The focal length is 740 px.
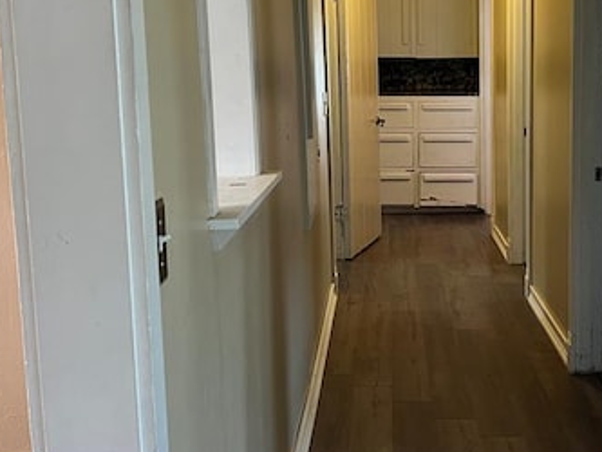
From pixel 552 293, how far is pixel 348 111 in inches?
74.1

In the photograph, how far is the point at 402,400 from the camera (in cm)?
308

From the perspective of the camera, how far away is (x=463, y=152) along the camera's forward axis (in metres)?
6.34

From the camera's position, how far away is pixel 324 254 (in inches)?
153

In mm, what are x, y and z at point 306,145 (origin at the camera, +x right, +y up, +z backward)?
(24, 308, -2835)

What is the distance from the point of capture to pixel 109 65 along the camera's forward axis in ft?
3.07

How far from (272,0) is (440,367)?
1884 mm

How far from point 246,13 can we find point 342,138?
9.72ft

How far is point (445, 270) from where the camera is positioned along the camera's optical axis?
483cm

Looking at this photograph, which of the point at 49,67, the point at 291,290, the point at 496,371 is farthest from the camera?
the point at 496,371

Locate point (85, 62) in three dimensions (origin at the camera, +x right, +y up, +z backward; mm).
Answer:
(-258, 200, -932)

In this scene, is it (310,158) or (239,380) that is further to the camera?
(310,158)

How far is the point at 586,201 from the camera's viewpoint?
3038mm

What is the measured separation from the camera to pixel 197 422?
1367 mm

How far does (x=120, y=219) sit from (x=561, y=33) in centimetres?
273

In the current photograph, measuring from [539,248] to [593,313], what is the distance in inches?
30.9

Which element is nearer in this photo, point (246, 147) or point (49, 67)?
point (49, 67)

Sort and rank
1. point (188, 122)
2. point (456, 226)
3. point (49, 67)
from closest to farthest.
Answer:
point (49, 67)
point (188, 122)
point (456, 226)

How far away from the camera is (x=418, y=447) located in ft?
8.88

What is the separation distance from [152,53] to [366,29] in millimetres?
4369

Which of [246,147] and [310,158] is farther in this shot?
[310,158]

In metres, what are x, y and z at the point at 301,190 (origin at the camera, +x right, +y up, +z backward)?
(0.00, 0.14, -2.82)

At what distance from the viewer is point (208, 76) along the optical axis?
1.50 meters
